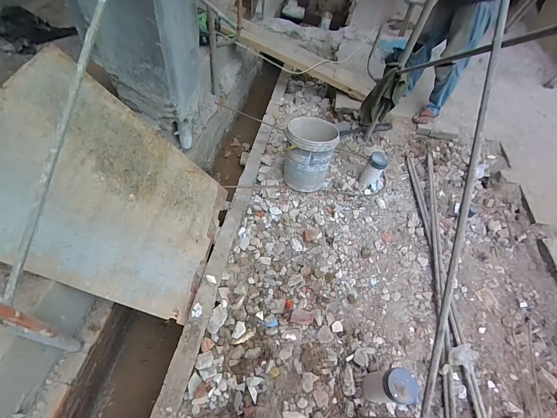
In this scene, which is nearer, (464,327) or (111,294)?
(111,294)

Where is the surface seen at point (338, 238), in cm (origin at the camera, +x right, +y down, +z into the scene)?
(34.5, 16.8, 166.7)

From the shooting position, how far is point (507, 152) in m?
2.003

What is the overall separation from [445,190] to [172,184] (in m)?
1.719

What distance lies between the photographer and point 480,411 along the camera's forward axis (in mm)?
1225

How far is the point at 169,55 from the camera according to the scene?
1185 millimetres

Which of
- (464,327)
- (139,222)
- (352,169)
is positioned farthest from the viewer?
(352,169)

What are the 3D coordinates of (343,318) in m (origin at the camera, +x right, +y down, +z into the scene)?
(0.315, 0.534, 1.406)

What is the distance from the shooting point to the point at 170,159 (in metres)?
1.476

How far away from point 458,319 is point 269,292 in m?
0.954

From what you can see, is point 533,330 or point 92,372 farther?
point 533,330

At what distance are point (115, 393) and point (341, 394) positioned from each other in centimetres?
111.6

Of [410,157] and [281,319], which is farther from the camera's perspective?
[410,157]

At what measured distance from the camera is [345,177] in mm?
1940

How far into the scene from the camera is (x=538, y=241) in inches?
66.53

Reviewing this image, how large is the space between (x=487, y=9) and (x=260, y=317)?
196.8 cm

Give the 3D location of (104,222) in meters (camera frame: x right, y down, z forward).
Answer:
(-0.700, 0.056, 1.158)

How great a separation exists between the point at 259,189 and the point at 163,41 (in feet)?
3.065

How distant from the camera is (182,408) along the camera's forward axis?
1143 millimetres

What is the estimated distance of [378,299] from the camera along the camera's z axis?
58.26 inches

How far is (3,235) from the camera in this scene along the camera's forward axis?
2.966 ft

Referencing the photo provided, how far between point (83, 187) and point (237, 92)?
1.700 metres

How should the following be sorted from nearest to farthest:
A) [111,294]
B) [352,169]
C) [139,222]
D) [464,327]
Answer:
[111,294] → [139,222] → [464,327] → [352,169]
